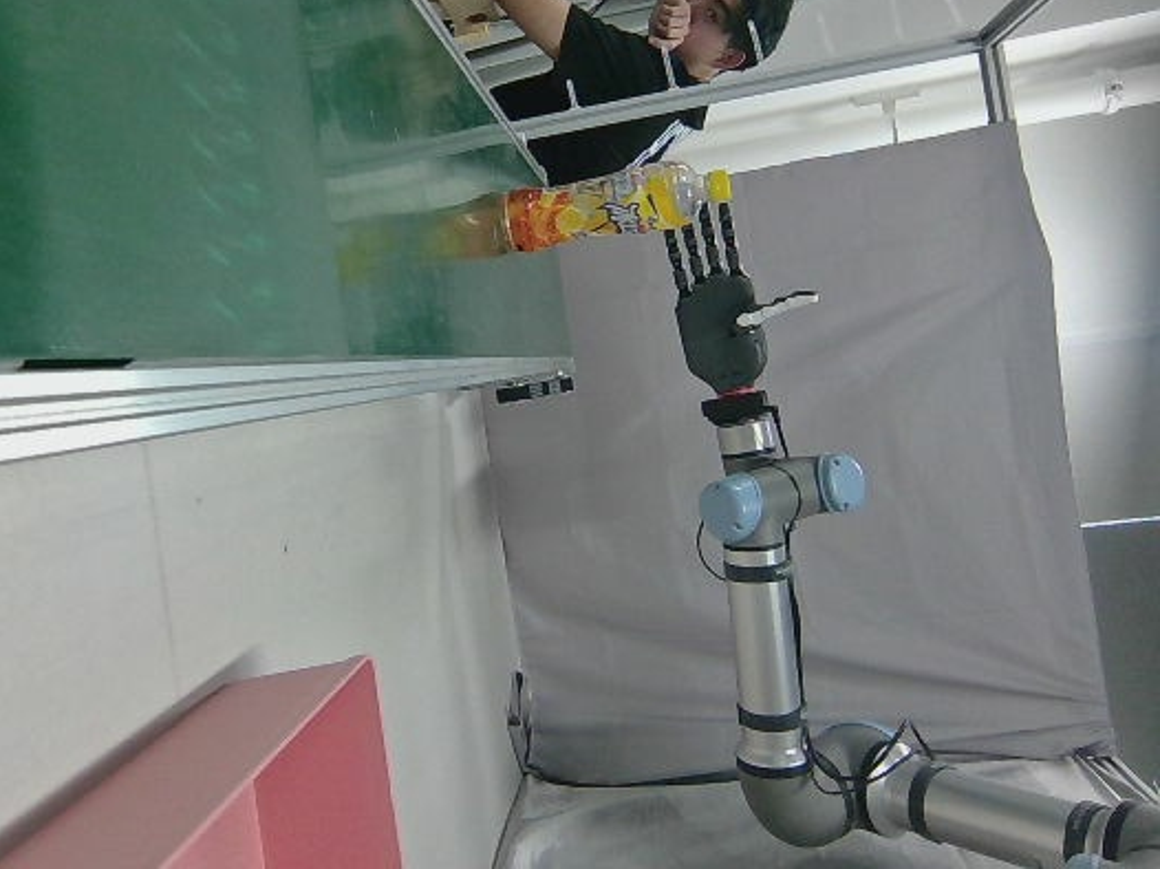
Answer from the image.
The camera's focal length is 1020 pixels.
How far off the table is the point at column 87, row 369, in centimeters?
0.0 cm.

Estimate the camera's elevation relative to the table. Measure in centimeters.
12.9 cm.

